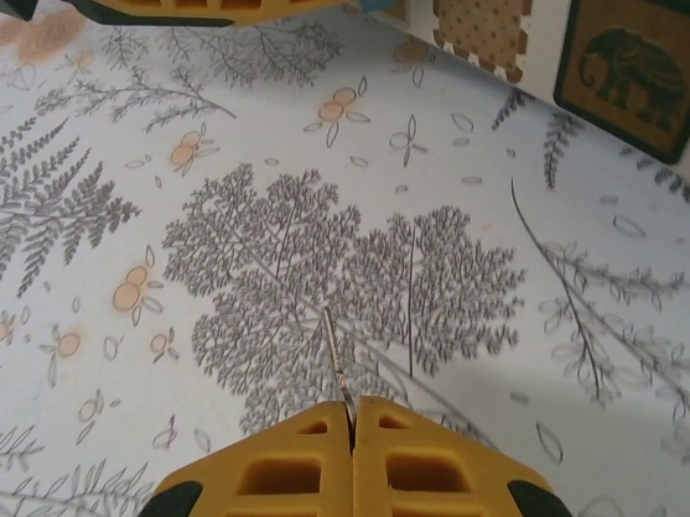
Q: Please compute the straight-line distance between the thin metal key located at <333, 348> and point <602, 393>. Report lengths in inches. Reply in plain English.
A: Approximately 2.6 inches.
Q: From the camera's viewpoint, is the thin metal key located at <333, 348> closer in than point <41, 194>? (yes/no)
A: Yes
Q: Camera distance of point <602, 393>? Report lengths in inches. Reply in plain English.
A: Maybe 4.4 inches.
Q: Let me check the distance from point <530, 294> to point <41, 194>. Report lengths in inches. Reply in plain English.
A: Straight line: 7.8 inches.
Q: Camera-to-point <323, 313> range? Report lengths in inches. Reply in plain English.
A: Depth: 5.5 inches.
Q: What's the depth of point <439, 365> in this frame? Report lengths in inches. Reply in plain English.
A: About 4.9 inches.
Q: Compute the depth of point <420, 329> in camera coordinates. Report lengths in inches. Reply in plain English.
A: Approximately 5.1 inches.
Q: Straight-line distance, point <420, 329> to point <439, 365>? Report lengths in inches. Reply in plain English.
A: Just about 0.4 inches.
